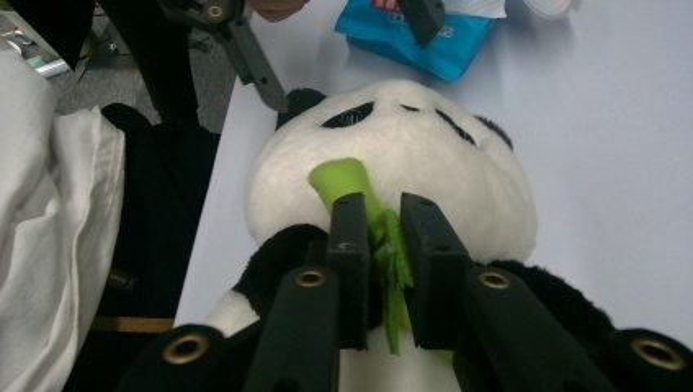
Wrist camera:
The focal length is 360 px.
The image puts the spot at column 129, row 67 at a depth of 126.1 cm.
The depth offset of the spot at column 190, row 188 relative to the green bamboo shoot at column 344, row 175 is 22.0 cm.
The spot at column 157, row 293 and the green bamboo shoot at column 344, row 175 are 26.5 cm apart.
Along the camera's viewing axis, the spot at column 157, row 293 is 30.3 cm out.
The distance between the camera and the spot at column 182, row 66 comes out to 45.0 cm.
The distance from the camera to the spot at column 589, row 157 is 25.9 cm.
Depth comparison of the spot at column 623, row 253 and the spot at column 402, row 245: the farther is the spot at column 623, row 253.
